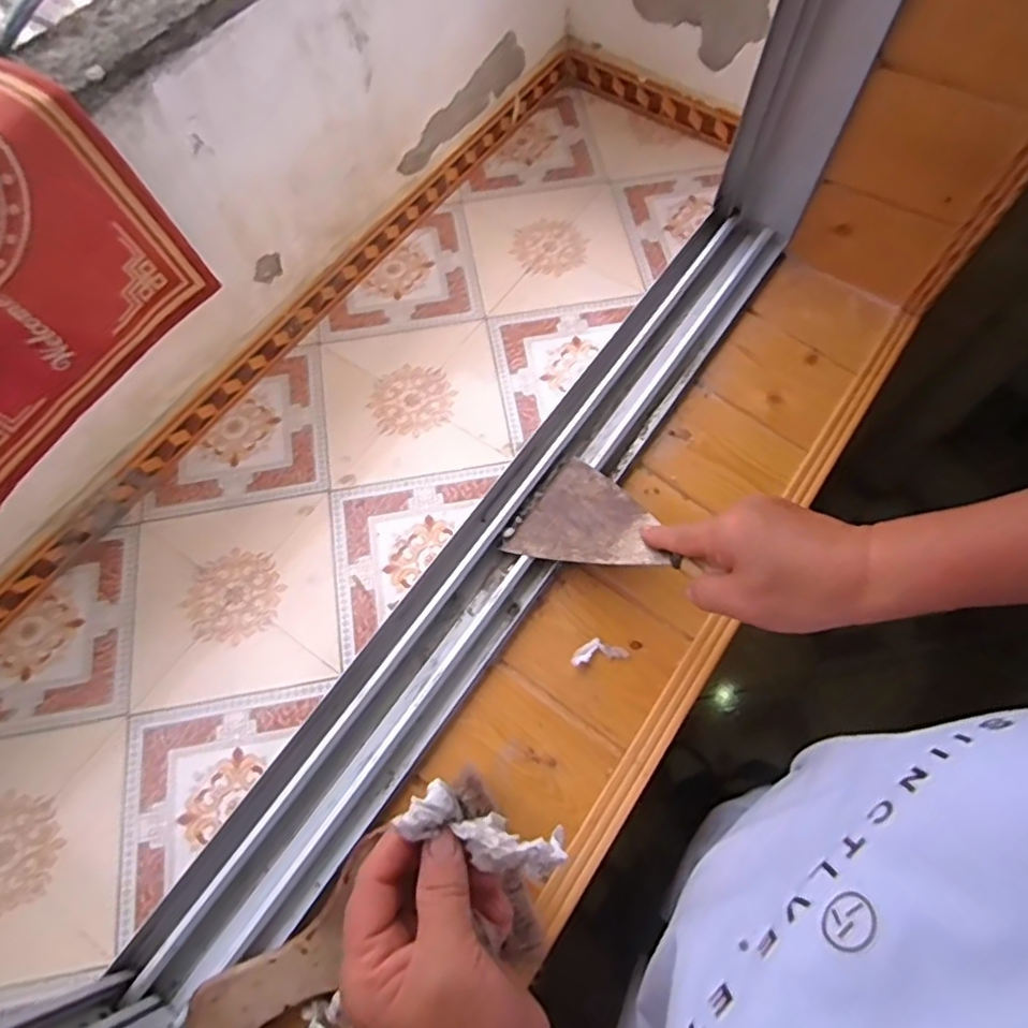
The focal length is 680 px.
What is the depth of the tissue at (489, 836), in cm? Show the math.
Edges: (414, 798), (565, 861)
Real size ~ 7.3 cm
Apparent size = sqrt((565 - 414)**2 + (861 - 798)**2) = 164 px
Distance from the camera = focal length * real size / apparent size = 680 * 7.3 / 164 = 30.3 cm
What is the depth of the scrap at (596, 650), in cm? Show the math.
Edges: (571, 663), (629, 651)
Real size ~ 4.1 cm
Apparent size = sqrt((629 - 571)**2 + (663 - 651)**2) = 59 px
Distance from the camera = focal length * real size / apparent size = 680 * 4.1 / 59 = 47.3 cm
